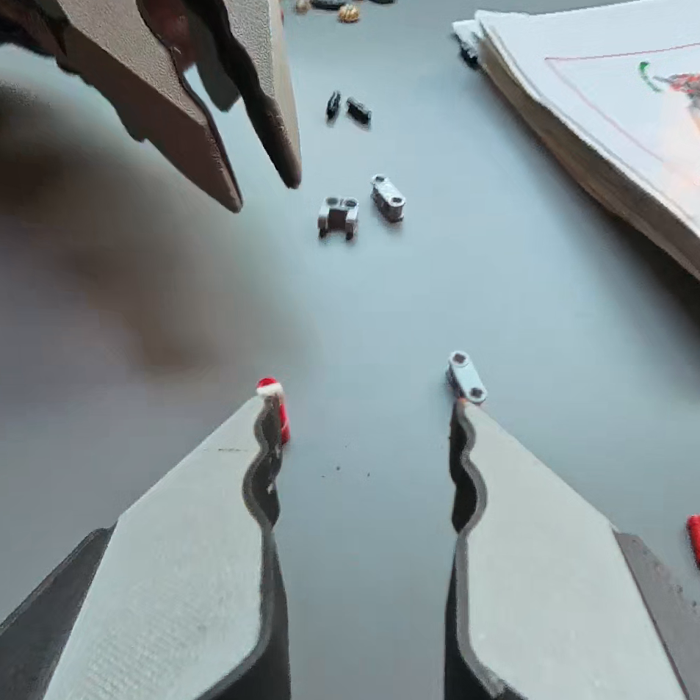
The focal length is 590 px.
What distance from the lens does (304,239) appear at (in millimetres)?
271

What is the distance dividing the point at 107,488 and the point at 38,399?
0.048 meters

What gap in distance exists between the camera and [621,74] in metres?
0.342

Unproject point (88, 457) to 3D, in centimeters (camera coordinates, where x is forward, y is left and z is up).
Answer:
(19.9, 8.8, -3.9)

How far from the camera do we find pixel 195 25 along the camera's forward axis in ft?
0.787

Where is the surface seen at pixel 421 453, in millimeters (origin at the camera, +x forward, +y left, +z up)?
(198, -25, -38)

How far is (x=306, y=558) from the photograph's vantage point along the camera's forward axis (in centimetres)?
17.4

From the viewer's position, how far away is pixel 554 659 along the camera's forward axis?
66 millimetres

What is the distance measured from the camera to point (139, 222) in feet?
0.912

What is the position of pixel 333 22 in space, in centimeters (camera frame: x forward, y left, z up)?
(39.7, 0.8, 18.5)

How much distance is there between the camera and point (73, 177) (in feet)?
0.981

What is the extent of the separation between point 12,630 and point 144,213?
0.771 feet

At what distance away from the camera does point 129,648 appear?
68 mm

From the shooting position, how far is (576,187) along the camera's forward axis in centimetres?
29.5
